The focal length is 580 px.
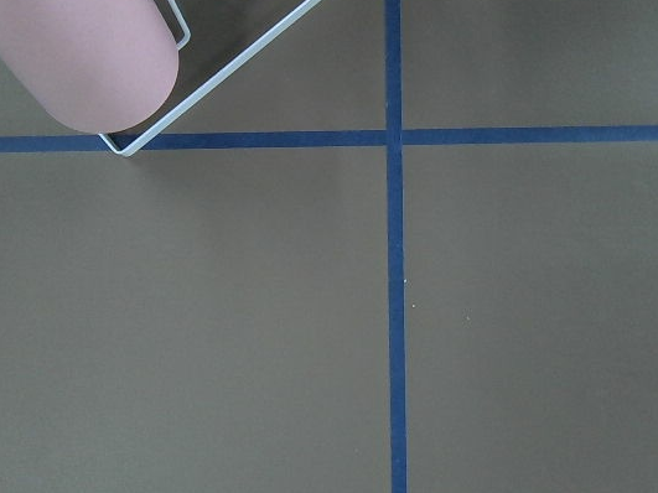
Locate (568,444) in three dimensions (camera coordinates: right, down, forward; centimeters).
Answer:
(15.2, 12.6, 37.1)

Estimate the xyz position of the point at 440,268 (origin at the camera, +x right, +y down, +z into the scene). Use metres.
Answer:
(0.071, 0.014, 0.367)

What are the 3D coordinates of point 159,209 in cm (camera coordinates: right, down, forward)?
(-10.8, -2.3, 36.3)

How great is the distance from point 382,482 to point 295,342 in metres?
0.105

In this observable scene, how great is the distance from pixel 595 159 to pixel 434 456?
0.702 ft

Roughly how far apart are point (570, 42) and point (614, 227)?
0.392 feet

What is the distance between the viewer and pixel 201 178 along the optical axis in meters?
0.363

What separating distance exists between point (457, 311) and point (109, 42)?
0.250 m

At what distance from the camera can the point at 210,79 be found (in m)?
0.358

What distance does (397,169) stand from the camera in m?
0.365

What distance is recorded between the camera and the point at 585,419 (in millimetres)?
371

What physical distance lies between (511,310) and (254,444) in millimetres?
184

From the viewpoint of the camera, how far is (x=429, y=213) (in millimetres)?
366

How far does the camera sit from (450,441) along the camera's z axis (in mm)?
370

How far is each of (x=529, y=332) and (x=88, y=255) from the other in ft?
0.933

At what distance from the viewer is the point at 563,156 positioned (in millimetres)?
367

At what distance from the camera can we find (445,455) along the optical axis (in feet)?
1.214

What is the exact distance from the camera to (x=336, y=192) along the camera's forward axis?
1.198 feet
